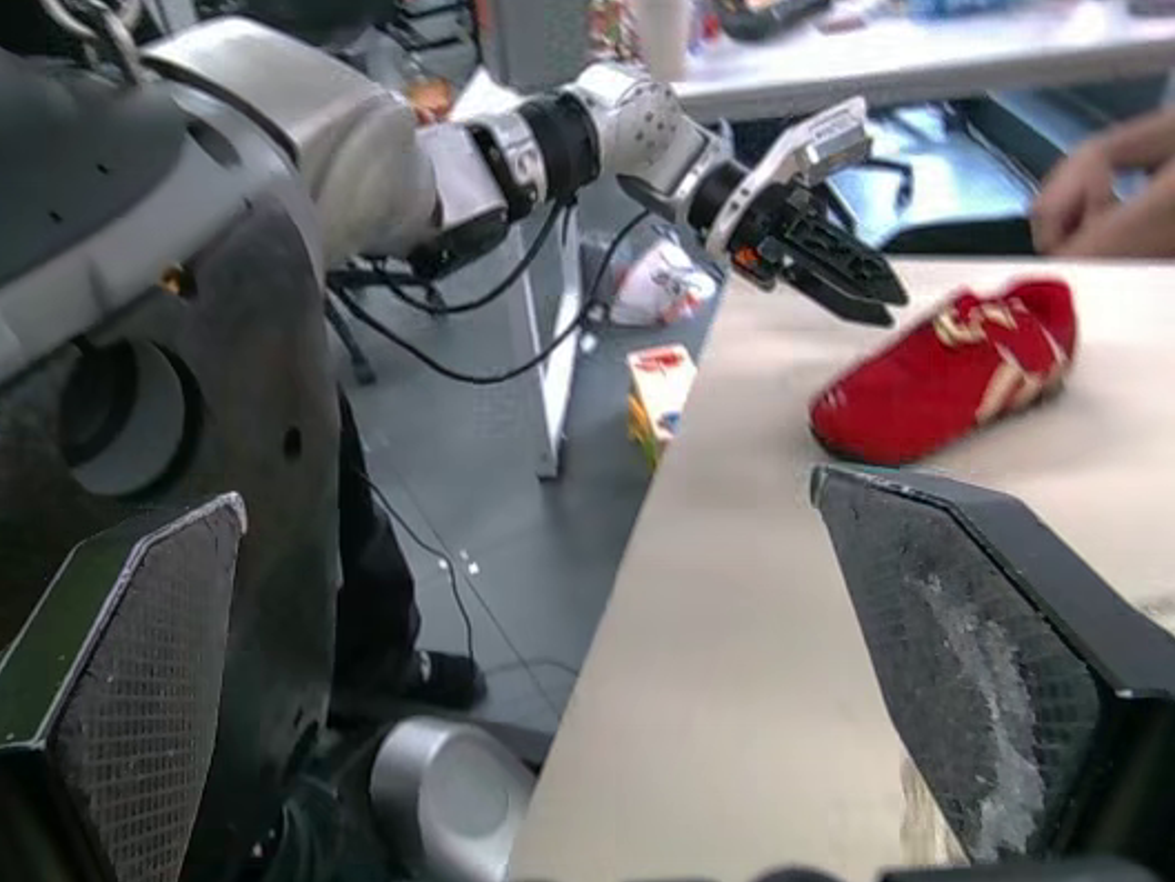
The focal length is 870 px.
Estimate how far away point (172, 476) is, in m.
0.244
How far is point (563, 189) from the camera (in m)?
0.527
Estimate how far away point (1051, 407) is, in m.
0.502
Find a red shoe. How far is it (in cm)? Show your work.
Position in the image: (985, 361)
Endpoints: (815, 436), (1073, 312)
Size in pixels = sqrt((1073 - 815)^2 + (436 - 312)^2) = 286 px
Physical size: about 15.3 cm
Depth = focal length * physical size / size in pixels = 870 * 15.3 / 286 = 46.5 cm
